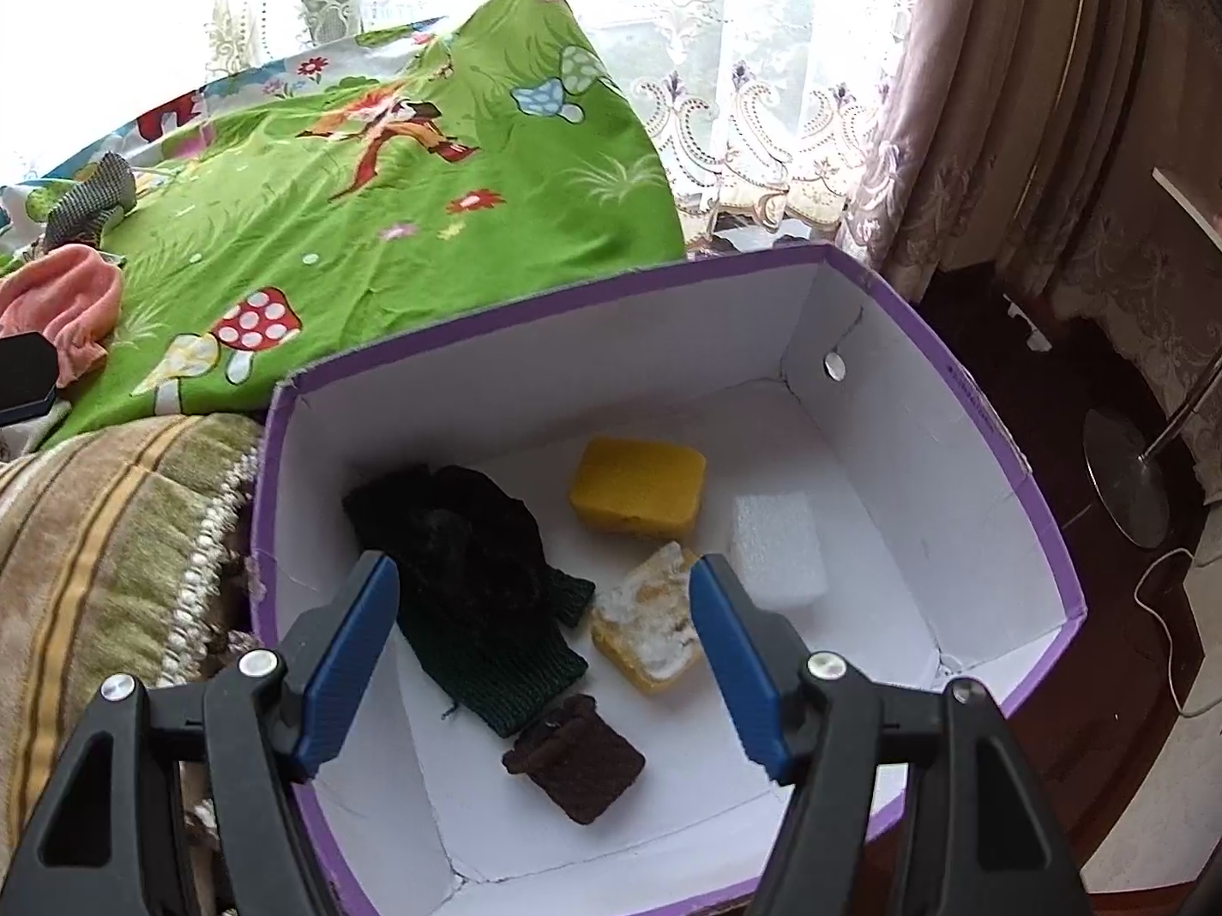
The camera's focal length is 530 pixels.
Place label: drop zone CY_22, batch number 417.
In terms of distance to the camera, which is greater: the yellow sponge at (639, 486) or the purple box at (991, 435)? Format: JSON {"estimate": "yellow sponge"}
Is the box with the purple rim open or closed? The box is open at the top.
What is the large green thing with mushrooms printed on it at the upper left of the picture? It is a piece of brightly printed fabric.
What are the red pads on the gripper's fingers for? The pads are blue, not red; they look like gripping surfaces.
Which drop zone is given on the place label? The drop zone on the label is CY_22.
